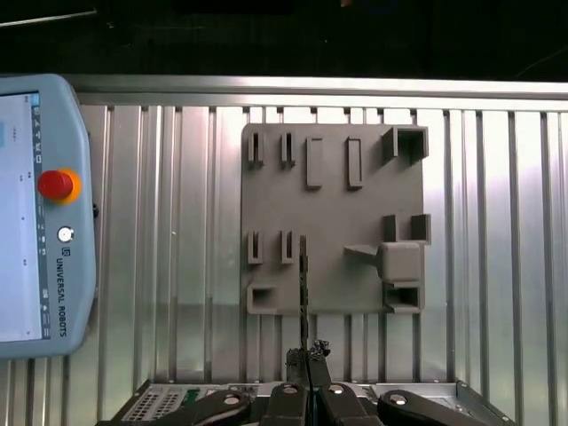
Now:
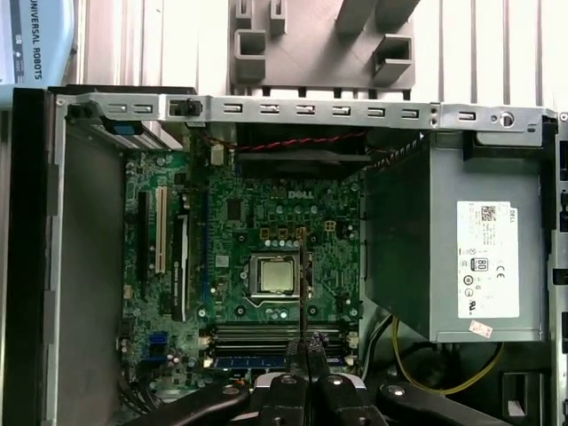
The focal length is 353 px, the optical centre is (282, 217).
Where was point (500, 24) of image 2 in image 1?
[510, 240]
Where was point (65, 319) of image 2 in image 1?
out of view
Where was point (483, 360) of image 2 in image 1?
out of view
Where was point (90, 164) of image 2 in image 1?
out of view
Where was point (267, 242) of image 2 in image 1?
out of view
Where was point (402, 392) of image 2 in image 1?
on the gripper
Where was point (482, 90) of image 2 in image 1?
[492, 309]
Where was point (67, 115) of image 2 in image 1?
out of view
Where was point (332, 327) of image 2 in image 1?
out of view
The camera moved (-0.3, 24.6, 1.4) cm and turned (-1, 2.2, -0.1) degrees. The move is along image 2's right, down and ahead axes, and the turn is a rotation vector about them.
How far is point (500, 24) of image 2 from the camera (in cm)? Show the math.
Match in image 1: (510, 240)
Lens distortion: small
Corrected for the turn = (510, 240) rotated by (1, -2.2, 0.1) degrees = (491, 234)
Shift in y = 234 − 24 = 210 px
Pixels from centre = 234 − 217 = 17 px
Depth = (focal length × move down − pixels from centre × move ahead) / shift = (353 × 24.6 − 17 × 1.4) / 210 = (8683.8 − 23.8) / 210 = 8660 / 210 = 41.2 cm
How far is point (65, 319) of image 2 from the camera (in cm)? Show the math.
Match in image 1: out of view, so can't triangulate
Depth ≈ 25.2 cm
